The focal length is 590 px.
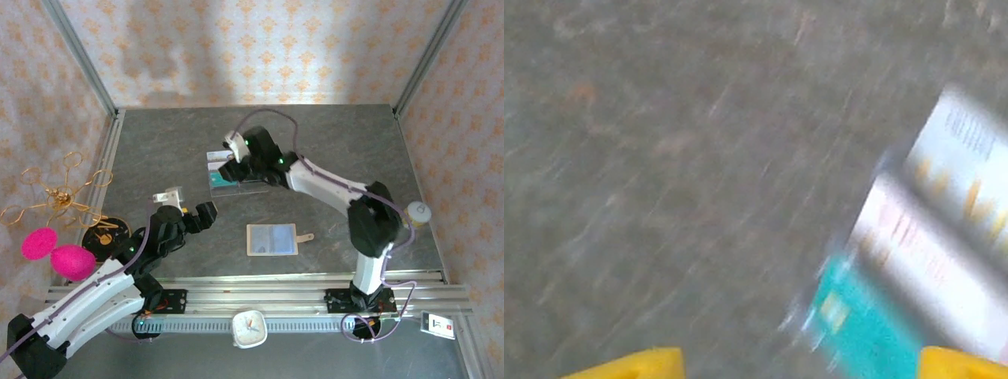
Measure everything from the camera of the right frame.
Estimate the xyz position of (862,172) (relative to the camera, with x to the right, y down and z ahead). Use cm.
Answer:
(5.4, -0.9, 29.6)

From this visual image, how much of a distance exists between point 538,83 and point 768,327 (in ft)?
0.72

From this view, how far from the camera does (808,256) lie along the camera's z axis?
0.29 metres

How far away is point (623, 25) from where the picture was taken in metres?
0.38

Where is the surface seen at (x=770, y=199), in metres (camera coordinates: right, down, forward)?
(0.008, 0.005, 0.303)

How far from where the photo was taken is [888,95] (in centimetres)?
31.0

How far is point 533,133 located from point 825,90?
0.583 feet

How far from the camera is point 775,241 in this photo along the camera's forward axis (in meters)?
0.29

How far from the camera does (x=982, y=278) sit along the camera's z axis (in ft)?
0.56

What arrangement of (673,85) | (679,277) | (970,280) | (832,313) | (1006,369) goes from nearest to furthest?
(1006,369), (970,280), (832,313), (679,277), (673,85)

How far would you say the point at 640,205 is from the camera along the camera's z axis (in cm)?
32.2

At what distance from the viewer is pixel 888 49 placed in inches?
12.68

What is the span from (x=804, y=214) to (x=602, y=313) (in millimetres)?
112

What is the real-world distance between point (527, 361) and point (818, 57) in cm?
21.9

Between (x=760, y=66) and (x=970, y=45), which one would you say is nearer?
(x=970, y=45)

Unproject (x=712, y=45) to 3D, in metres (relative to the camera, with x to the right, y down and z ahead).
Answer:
(-0.026, -0.087, 0.355)

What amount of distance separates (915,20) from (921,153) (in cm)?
16.2

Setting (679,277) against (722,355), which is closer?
(722,355)

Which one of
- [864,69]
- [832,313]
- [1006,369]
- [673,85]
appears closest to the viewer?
[1006,369]

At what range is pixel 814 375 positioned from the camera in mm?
262

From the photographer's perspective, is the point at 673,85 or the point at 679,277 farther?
the point at 673,85

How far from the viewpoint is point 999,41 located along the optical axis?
30.6 cm

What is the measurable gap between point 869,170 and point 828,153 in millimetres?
24
